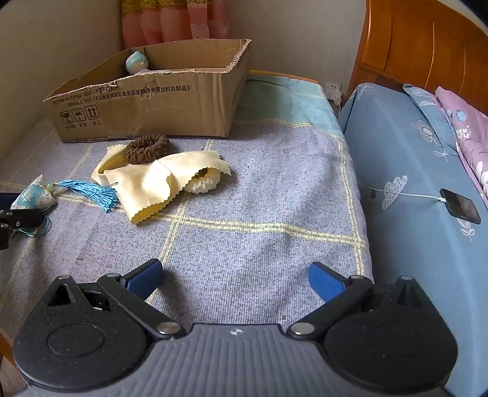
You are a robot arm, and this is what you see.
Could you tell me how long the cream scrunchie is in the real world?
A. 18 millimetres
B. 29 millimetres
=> B
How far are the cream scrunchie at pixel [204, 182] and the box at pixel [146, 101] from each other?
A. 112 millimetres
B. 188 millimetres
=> A
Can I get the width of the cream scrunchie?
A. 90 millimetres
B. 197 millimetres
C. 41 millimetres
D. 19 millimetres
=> D
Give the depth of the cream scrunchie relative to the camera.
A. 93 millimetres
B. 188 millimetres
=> B
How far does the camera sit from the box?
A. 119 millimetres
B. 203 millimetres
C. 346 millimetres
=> B
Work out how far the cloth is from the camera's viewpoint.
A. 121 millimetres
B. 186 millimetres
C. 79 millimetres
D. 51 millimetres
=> B
